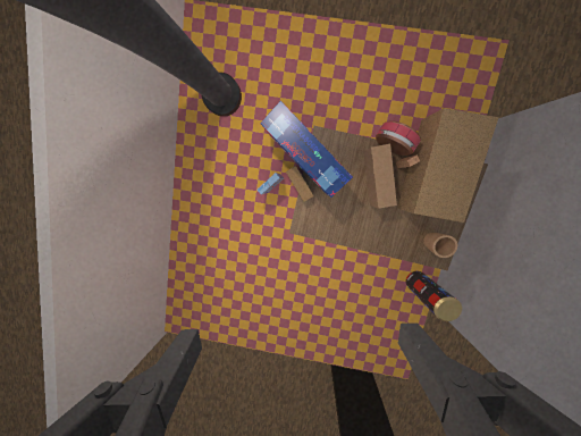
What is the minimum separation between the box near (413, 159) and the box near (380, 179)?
3 centimetres
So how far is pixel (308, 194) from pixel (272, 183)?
9 centimetres
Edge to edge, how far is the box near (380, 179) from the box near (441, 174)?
3 centimetres
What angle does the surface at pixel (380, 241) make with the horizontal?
0 deg
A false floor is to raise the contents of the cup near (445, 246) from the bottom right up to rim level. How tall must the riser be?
5 centimetres
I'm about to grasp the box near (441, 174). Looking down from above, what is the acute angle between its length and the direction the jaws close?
77 deg
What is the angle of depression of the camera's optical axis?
80 deg
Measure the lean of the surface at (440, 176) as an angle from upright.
90 deg
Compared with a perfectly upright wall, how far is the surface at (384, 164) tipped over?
90 deg
